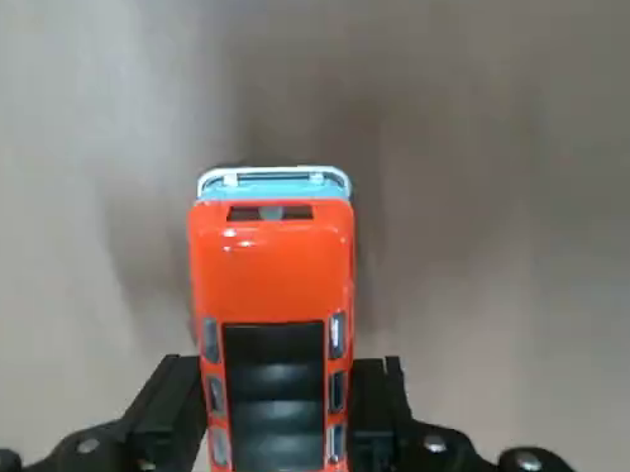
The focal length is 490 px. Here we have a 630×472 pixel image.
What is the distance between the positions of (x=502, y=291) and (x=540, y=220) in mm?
31

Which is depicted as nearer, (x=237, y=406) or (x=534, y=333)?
(x=237, y=406)

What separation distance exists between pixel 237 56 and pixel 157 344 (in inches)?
4.29

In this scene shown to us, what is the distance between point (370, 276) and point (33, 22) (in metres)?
0.139

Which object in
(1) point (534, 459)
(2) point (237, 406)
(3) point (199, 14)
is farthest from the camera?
(3) point (199, 14)

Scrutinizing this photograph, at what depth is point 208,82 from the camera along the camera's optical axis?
0.157 metres

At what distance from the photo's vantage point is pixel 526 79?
167mm

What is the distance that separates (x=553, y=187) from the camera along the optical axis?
0.594 ft

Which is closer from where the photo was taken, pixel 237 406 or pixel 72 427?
pixel 237 406

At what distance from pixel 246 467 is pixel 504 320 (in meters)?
0.118

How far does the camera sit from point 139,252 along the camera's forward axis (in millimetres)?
173

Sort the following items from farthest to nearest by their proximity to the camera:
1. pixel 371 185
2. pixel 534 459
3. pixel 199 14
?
pixel 371 185 > pixel 199 14 > pixel 534 459

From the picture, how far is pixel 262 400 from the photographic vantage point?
12.5cm

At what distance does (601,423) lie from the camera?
220 millimetres

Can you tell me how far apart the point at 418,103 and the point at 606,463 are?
190 mm

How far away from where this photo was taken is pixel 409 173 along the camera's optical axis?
0.174 meters

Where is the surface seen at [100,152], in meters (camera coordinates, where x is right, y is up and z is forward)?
(-0.071, 0.028, 0.161)

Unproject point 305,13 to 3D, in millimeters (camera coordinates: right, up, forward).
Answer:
(-3, 71, 153)

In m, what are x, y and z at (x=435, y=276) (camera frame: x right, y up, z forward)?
(0.046, -0.015, 0.188)

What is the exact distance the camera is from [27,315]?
176 mm

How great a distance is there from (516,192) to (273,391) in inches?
4.55

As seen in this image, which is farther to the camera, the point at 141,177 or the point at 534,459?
the point at 141,177

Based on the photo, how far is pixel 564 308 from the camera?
0.651 ft
